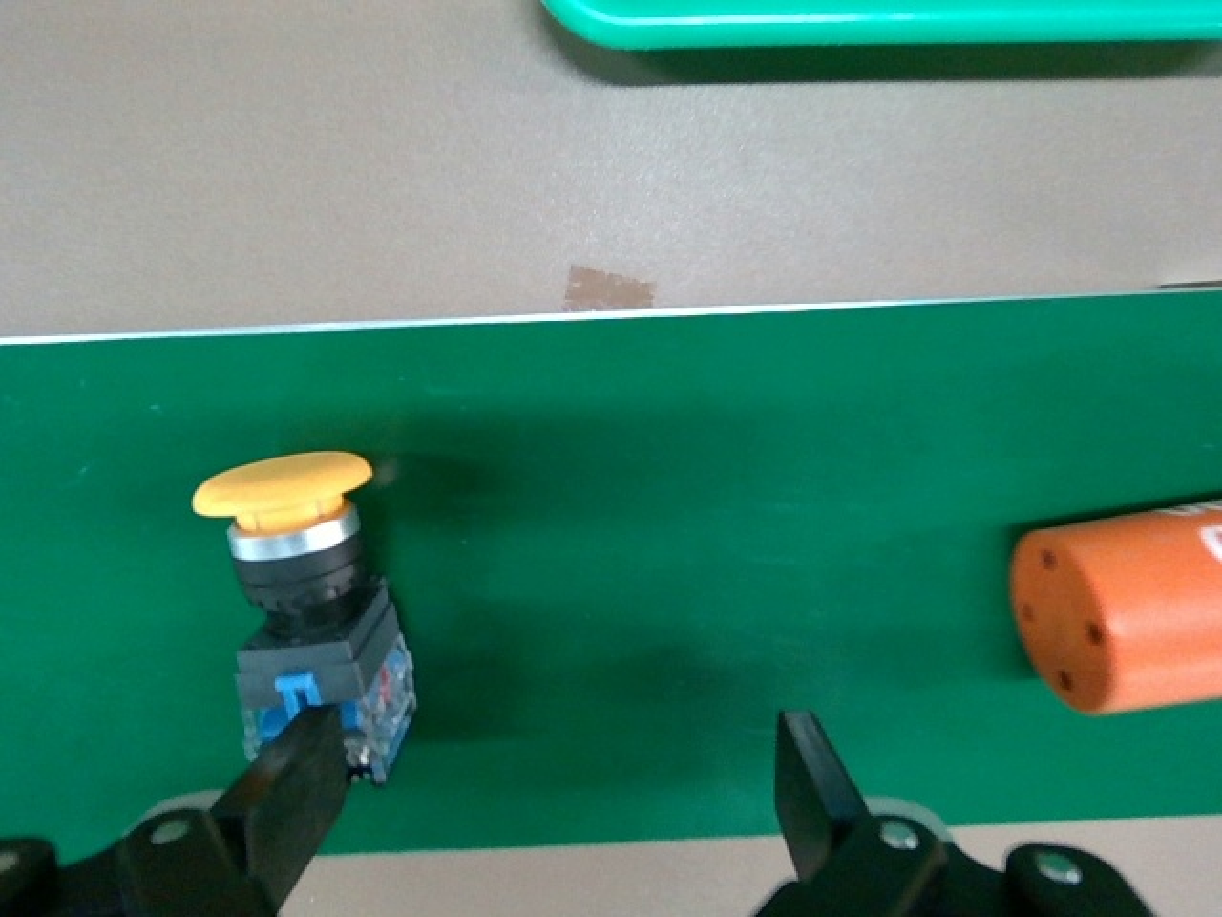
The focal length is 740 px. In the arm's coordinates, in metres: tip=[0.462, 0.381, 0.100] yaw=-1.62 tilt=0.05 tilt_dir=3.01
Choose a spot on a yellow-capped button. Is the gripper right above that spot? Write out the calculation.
Yellow-capped button: pixel (281, 495)
Going straight down, the gripper lands at: (574, 662)
Offset right in the image ~ -0.062 m
Offset up in the image ~ 0.053 m
Image right, in the arm's axes = (cos(yaw), sin(yaw)) = (cos(-1.62), sin(-1.62)) = (-0.049, -0.999)
Image up, in the arm's axes = (-sin(yaw), cos(yaw)) = (0.999, -0.049)
Move = offset right * image right + offset up * image up = -0.062 * (-0.049, -0.999) + 0.053 * (0.999, -0.049) = (0.056, 0.059) m
New position = tip + move = (0.462, 0.381) + (0.056, 0.059) = (0.518, 0.440) m
Length of the move = sqrt(0.056**2 + 0.059**2) = 0.081 m
Lined up (within 0.02 m)? 0.081 >= 0.02, so no
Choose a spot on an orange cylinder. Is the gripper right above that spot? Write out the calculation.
Orange cylinder: pixel (1114, 597)
Going straight down, the gripper lands at: (574, 662)
Offset right in the image ~ 0.123 m
Offset up in the image ~ 0.027 m
Image right, in the arm's axes = (cos(yaw), sin(yaw)) = (cos(-1.62), sin(-1.62)) = (-0.049, -0.999)
Image up, in the arm's axes = (-sin(yaw), cos(yaw)) = (0.999, -0.049)
Move = offset right * image right + offset up * image up = 0.123 * (-0.049, -0.999) + 0.027 * (0.999, -0.049) = (0.021, -0.124) m
New position = tip + move = (0.462, 0.381) + (0.021, -0.124) = (0.483, 0.257) m
Length of the move = sqrt(0.021**2 + (-0.124)**2) = 0.126 m
Lined up (within 0.02 m)? 0.126 >= 0.02, so no
